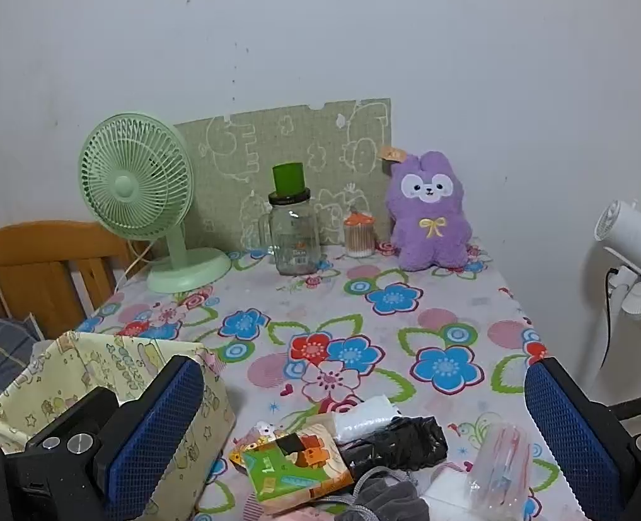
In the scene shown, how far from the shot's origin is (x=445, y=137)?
0.70 meters

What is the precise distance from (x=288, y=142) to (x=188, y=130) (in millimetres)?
221

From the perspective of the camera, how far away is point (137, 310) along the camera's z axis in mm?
628

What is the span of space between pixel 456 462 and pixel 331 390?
0.520 feet

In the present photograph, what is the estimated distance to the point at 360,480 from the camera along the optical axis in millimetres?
254

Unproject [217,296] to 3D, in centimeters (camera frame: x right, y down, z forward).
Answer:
(-17.7, 6.1, 64.9)

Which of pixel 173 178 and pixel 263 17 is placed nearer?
pixel 173 178

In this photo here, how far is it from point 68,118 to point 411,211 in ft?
2.73

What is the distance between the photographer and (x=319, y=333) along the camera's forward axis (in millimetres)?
511

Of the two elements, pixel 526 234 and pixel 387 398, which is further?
pixel 526 234

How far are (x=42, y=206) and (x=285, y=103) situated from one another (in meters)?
0.73

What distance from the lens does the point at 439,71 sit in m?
0.65

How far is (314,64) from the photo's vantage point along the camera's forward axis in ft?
2.20

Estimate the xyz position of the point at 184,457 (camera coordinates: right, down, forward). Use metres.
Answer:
(-0.113, 0.157, 0.271)

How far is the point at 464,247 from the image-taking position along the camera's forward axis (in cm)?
63.1

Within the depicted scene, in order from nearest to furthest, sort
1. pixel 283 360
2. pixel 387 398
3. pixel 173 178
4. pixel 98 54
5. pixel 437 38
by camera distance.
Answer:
pixel 387 398 < pixel 283 360 < pixel 173 178 < pixel 437 38 < pixel 98 54

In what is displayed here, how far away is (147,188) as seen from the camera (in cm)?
56.6

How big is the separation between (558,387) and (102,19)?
996 mm

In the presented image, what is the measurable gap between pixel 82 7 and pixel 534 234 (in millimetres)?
1178

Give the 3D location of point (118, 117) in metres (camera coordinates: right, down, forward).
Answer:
(-0.326, -0.222, 0.528)

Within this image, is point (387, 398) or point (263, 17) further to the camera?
point (263, 17)

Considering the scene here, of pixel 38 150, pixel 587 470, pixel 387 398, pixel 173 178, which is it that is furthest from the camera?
pixel 38 150

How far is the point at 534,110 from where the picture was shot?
644mm
